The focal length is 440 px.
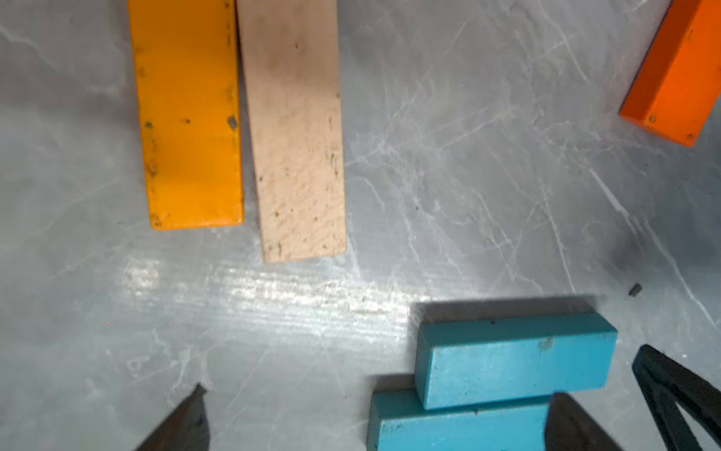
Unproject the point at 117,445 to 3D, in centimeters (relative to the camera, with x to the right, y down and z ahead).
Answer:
(-9.4, 7.8, 18.6)

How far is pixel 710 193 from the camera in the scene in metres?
0.200

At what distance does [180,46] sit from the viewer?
124 millimetres

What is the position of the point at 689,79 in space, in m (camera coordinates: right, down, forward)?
(0.128, -0.053, 0.160)

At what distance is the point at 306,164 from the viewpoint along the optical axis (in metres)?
0.144

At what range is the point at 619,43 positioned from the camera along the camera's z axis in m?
0.164

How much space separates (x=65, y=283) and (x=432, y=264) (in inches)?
5.23

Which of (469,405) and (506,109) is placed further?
(469,405)

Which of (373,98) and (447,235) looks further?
(447,235)

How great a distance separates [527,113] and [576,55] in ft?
0.093

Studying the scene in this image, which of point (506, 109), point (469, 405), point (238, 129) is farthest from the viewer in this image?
point (469, 405)

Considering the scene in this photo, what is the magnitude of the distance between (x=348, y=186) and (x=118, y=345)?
0.100m

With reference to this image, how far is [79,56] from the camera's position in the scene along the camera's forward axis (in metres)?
0.133

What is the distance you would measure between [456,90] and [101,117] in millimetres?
120

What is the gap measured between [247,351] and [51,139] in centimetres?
9.8

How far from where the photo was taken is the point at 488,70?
158 mm

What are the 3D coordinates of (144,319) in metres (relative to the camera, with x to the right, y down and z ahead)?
(-0.078, 0.031, 0.169)

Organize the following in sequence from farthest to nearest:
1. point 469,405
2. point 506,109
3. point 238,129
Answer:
1. point 469,405
2. point 506,109
3. point 238,129

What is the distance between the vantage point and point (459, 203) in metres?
0.177

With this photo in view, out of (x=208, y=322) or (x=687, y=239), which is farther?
(x=687, y=239)

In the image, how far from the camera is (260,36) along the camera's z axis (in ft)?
0.418

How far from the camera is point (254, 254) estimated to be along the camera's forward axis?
16.8 cm

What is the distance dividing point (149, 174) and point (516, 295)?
0.154m
